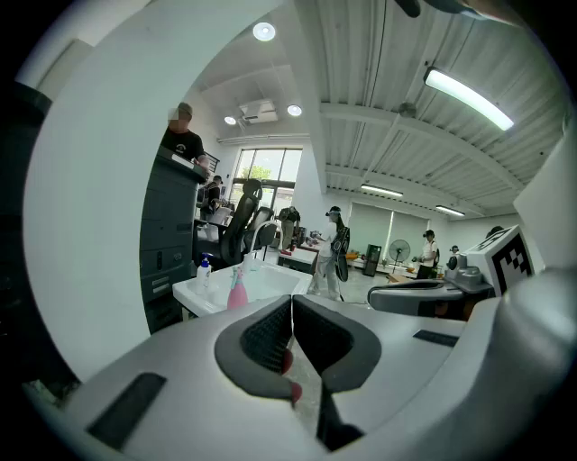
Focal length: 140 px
The image puts the surface at [348, 293] at a depth of 2.66 meters.
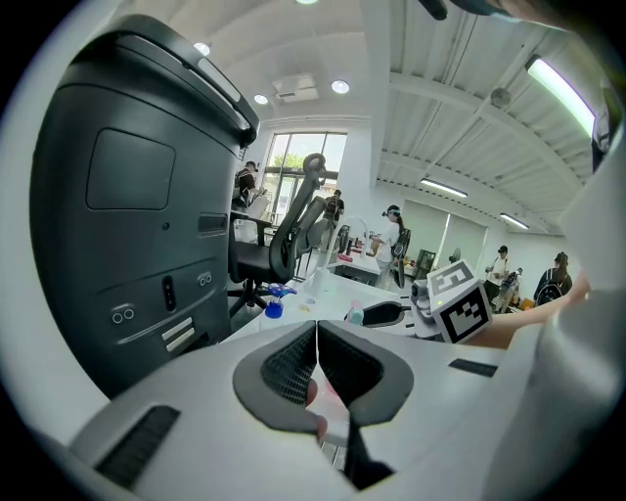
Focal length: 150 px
The image puts the surface at [406, 217] at a depth of 4.39 meters.
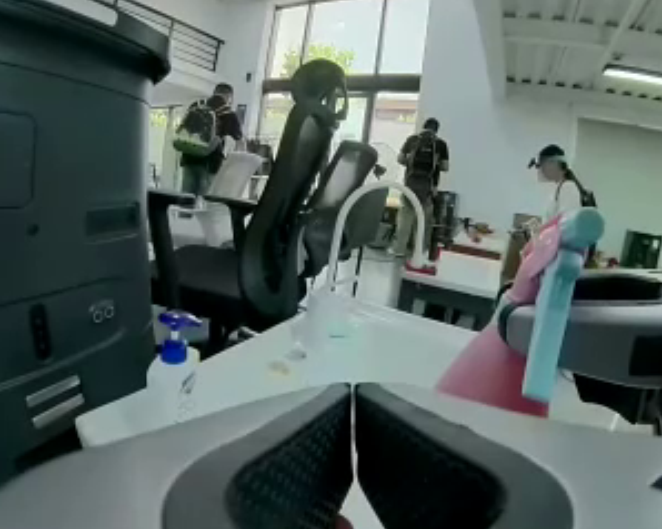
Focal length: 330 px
The image puts the surface at [540, 25] at a depth of 2.33 meters.
